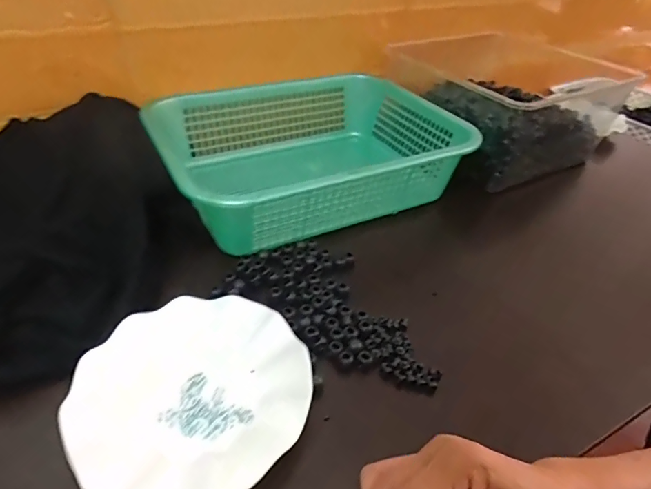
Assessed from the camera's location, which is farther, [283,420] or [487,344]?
[487,344]

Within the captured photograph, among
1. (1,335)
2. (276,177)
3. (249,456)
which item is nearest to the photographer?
(249,456)

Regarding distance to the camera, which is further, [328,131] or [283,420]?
[328,131]

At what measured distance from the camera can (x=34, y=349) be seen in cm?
38.1

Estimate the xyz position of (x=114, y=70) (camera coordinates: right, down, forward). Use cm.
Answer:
(-27.4, -22.6, 58.4)

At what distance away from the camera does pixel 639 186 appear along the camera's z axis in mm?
805

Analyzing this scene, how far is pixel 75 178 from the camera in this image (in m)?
0.467

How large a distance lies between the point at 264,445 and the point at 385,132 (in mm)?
532

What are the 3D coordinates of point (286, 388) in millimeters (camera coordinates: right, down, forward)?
(-32, 119, 373)

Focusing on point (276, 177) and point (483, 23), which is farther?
point (483, 23)

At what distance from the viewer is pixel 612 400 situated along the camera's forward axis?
1.386 ft

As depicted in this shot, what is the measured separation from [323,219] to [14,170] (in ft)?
1.048

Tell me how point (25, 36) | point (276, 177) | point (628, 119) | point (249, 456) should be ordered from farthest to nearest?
1. point (628, 119)
2. point (276, 177)
3. point (25, 36)
4. point (249, 456)

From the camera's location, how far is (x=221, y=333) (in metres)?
0.413

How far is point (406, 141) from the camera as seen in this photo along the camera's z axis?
688 mm

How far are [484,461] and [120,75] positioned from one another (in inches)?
23.70

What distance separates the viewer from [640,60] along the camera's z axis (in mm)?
1562

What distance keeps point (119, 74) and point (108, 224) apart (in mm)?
251

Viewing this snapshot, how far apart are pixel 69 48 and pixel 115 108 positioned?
8.8cm

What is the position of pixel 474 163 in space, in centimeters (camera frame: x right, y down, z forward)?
(20.4, -11.1, 61.8)

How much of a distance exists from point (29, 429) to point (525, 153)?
0.647m

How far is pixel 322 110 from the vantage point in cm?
73.4

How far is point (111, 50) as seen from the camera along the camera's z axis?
565 mm
